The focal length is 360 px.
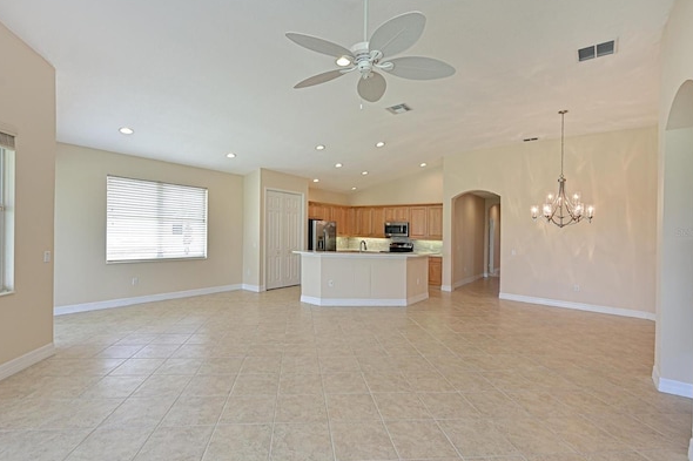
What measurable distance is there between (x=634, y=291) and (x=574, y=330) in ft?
6.05

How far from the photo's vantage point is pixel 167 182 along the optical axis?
681 centimetres

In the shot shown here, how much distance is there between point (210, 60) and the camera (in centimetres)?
366

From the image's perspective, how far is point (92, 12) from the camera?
9.49 ft

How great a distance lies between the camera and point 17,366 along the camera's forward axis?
3.23m

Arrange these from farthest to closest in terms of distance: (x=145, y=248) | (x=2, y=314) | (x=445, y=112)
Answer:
1. (x=145, y=248)
2. (x=445, y=112)
3. (x=2, y=314)

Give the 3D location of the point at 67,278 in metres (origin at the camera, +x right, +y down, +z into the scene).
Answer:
(-4.37, 0.75, 5.54)

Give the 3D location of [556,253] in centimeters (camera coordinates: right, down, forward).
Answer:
(395, 44, 680)

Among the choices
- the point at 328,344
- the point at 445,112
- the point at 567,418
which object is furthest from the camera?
the point at 445,112

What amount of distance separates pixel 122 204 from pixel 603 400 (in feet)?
23.0

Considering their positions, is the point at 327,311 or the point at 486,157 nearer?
the point at 327,311

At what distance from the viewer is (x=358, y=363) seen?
12.1ft

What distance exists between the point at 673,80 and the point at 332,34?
2810 millimetres

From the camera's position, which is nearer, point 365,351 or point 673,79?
point 673,79

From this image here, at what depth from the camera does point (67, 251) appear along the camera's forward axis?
550cm

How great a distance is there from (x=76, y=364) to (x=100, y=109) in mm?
3080

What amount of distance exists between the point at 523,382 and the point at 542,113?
4.14m

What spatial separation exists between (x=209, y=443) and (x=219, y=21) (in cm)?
326

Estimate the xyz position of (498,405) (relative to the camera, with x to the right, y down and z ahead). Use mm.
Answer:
(1177, 1356, 2783)

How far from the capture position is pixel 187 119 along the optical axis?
16.6ft

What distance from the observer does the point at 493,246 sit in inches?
465

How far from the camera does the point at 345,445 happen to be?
7.36 ft

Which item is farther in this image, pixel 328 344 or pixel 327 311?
pixel 327 311
